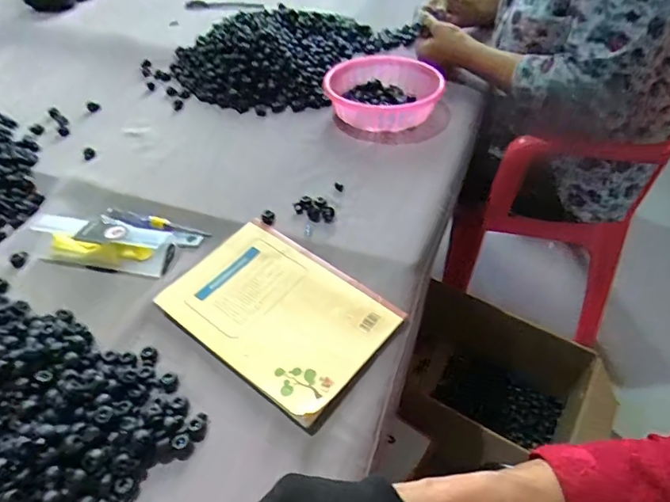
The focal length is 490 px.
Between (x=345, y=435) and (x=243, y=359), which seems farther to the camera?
(x=243, y=359)

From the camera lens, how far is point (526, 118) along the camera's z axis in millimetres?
742

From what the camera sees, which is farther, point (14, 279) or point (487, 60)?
point (487, 60)

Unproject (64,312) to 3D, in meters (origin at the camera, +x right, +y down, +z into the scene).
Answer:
(-0.271, 0.062, 0.489)

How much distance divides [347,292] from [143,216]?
27.2cm

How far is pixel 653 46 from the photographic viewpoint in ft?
2.10

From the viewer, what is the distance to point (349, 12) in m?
1.29

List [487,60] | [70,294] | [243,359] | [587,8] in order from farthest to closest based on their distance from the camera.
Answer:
1. [487,60]
2. [587,8]
3. [70,294]
4. [243,359]

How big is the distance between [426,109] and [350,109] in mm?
108

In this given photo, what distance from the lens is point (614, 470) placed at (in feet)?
1.07

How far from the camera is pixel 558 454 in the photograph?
1.122 ft

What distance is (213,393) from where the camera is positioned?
0.42 m

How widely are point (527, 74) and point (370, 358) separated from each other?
514 mm

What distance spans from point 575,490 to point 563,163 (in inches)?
22.94

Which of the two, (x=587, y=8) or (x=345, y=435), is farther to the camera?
(x=587, y=8)

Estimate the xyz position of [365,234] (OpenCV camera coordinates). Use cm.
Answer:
(3.3, -1.8, 53.6)

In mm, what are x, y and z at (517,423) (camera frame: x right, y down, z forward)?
(345, 326, 923)

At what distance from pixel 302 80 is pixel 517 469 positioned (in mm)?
630

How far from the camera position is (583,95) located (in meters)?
0.67

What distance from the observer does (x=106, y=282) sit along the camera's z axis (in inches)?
20.60

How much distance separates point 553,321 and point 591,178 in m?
0.61

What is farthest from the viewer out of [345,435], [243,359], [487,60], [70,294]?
[487,60]

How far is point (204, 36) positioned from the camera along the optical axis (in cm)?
89.4
